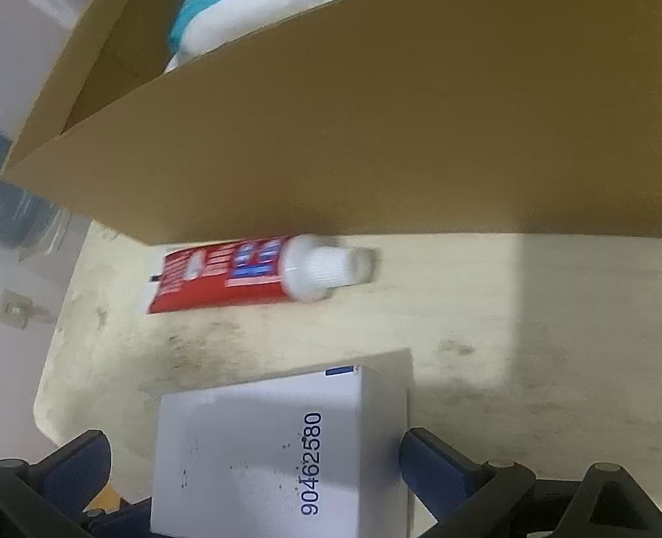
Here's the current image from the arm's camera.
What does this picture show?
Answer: A gripper is positioned around a white box with a printed number on a pale, worn table, with a red tube and an open brown cardboard box nearby.
Can you measure the white box at pixel (285, 461) to the spot at (2, 282)?
Answer: ~122.3 centimeters
what is distance of the spot at (246, 330) to the camera
Answer: ~23.0 centimeters
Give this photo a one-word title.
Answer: Gripping
Estimate depth: the white box at pixel (285, 461).
Answer: ~12.0 centimeters
What is the direct line distance between the cardboard box at pixel (390, 134) and the red toothpaste tube at pixel (252, 274)?
Answer: ~9.5 centimeters
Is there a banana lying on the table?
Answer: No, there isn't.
